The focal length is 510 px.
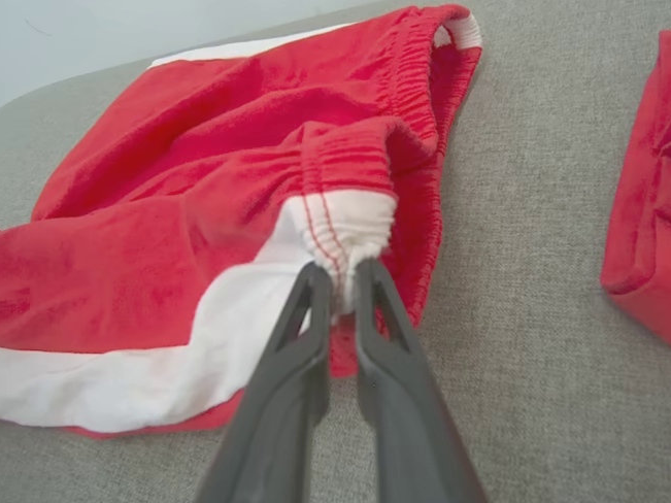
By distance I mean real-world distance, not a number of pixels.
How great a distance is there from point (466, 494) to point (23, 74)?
0.989 meters

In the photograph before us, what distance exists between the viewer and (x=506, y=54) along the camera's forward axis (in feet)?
0.761

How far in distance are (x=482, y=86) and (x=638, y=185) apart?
0.094 m

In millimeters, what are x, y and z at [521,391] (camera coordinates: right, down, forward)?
(50, 38, 136)

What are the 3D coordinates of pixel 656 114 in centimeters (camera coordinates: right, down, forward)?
(10.7, -4.5, 16.0)

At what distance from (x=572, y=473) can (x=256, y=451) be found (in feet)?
0.297

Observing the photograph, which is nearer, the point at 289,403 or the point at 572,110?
the point at 289,403

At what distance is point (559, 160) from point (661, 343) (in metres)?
0.075

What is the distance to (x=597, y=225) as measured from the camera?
0.155 meters

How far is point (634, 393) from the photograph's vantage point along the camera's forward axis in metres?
0.124

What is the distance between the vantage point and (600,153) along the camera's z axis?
17.1cm

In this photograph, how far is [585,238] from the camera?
0.504ft

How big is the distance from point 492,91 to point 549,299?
0.109 m

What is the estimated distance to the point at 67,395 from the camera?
192 mm

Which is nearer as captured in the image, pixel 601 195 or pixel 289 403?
pixel 289 403

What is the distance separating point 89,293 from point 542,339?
0.168 meters

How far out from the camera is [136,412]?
17.5cm

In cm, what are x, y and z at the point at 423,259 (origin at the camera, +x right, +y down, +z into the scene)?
(2.8, 0.3, 15.7)

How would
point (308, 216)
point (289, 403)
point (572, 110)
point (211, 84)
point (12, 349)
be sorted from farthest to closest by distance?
point (211, 84) → point (12, 349) → point (572, 110) → point (308, 216) → point (289, 403)

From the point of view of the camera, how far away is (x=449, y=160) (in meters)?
0.198

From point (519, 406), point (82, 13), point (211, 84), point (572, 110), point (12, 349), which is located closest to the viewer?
point (519, 406)

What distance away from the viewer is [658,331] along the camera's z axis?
4.79 inches

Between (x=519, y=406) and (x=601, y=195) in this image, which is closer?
(x=519, y=406)
